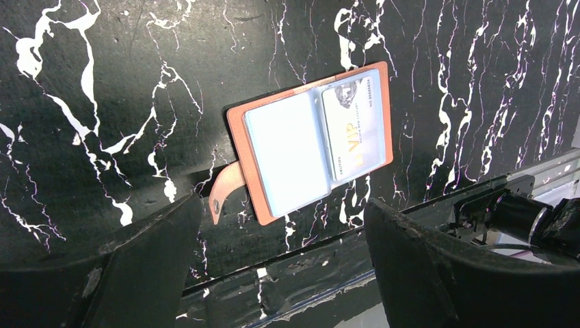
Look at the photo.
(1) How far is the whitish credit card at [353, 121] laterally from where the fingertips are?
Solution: Right: 0.064 m.
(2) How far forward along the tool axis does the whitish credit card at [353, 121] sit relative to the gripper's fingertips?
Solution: Approx. 0.120 m.
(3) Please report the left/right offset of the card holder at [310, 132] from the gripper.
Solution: Right: 0.024 m.
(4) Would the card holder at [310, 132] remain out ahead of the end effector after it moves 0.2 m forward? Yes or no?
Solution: No.
